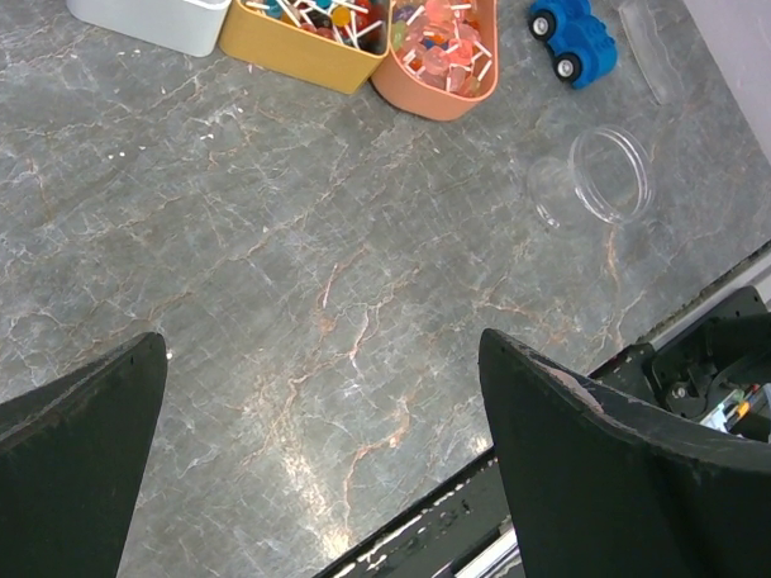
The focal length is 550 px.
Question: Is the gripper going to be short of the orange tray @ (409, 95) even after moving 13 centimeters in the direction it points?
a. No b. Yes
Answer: b

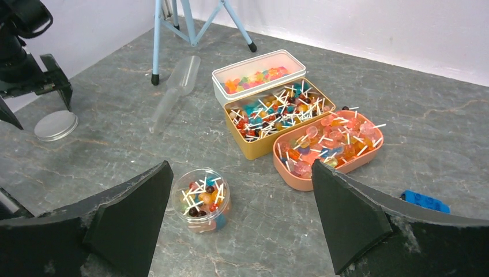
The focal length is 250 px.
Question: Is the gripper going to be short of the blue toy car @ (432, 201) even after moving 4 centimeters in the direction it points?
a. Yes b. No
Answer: a

